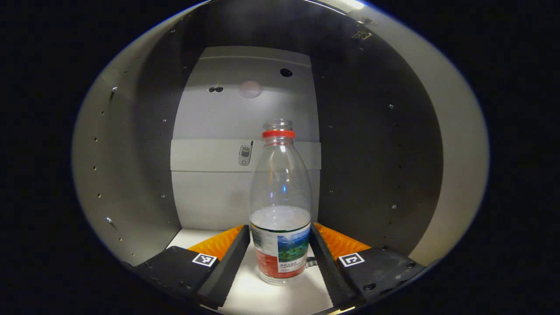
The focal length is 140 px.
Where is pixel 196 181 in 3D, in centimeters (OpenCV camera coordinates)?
(-17.2, 5.1, 25.5)

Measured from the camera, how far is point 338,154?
0.858ft

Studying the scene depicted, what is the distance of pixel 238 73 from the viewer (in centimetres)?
28.2

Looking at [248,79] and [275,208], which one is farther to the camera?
[248,79]

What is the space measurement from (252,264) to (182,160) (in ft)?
0.868

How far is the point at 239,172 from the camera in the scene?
27.9 centimetres

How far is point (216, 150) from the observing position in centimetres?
26.6

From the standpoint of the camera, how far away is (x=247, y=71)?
0.288 metres

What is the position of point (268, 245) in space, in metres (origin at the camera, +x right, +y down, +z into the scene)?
(-0.009, 0.091, 0.109)

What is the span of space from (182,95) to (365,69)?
39.4cm

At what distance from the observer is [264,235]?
4.32 inches

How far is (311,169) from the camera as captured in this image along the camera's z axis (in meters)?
0.320

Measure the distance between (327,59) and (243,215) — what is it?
477mm

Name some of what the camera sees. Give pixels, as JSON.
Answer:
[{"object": "cabinet", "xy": [131, 175]}, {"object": "water bottle", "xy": [280, 205]}]

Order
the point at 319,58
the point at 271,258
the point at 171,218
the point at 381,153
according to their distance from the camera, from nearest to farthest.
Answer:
the point at 271,258 < the point at 381,153 < the point at 171,218 < the point at 319,58

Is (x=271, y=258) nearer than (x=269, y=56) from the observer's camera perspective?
Yes

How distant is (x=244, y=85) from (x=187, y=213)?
36.9cm

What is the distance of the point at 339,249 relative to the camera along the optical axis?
8.5 cm
